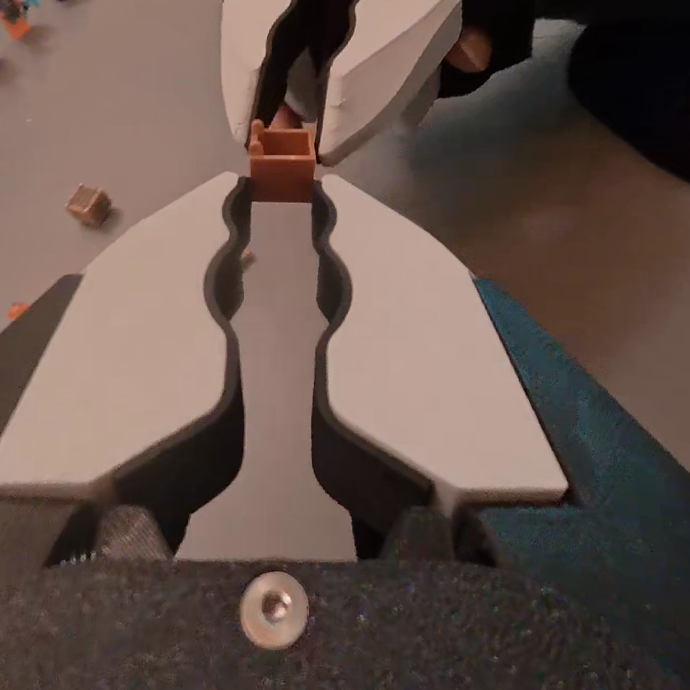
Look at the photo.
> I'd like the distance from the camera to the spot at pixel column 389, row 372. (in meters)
Close to 0.08 m.
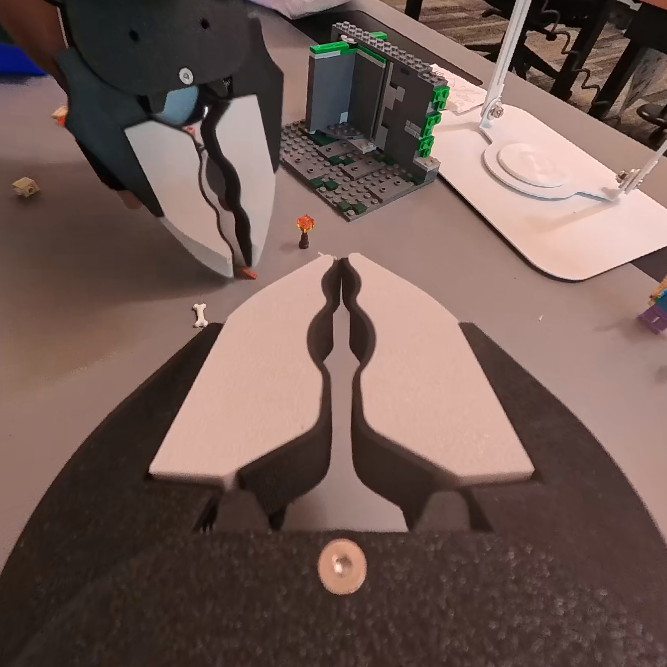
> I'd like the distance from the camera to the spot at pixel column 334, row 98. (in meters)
Close to 0.31 m.
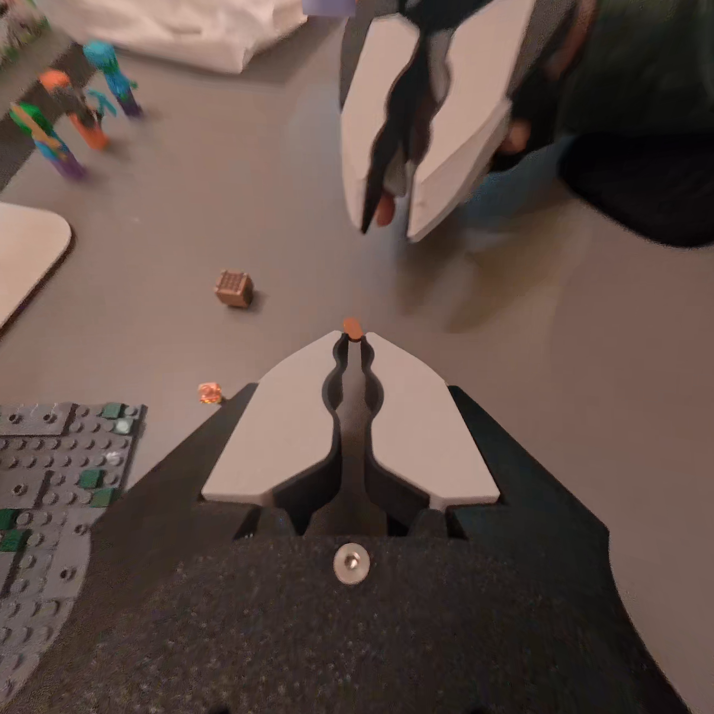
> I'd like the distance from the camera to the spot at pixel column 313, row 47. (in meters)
Close to 0.32 m.
